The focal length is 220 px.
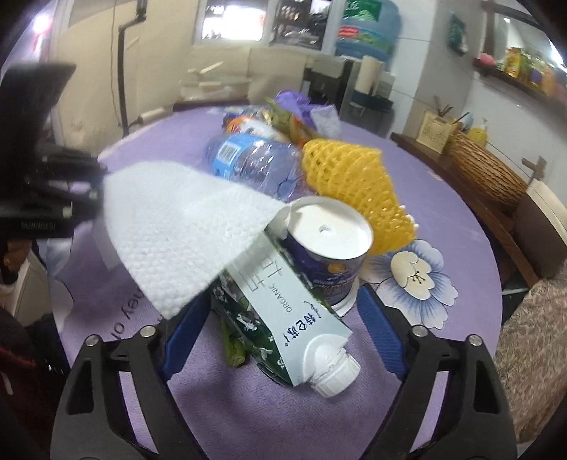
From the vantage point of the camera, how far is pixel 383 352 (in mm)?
76

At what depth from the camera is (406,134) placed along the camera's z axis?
0.797m

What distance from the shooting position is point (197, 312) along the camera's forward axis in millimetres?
87

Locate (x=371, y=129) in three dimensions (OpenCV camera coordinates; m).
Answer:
(0.424, -0.483, 0.913)

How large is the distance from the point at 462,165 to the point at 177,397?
850 millimetres

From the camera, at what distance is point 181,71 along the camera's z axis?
781mm

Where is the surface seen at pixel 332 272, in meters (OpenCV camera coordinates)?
(0.031, 0.027, 0.133)

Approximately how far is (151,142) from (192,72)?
1.646 ft

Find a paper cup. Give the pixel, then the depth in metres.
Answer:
(330,244), 0.134 metres

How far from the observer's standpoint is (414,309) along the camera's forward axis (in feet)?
0.552

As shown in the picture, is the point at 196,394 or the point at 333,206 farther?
the point at 333,206

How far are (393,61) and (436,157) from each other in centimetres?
52.7

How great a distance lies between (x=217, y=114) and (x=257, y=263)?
0.524m

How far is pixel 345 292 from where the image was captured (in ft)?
0.521

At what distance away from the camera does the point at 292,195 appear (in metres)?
0.174

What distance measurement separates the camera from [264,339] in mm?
94

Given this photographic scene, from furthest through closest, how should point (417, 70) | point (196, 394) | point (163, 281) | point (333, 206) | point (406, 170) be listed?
1. point (417, 70)
2. point (406, 170)
3. point (333, 206)
4. point (196, 394)
5. point (163, 281)

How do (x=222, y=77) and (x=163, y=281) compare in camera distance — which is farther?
(x=222, y=77)
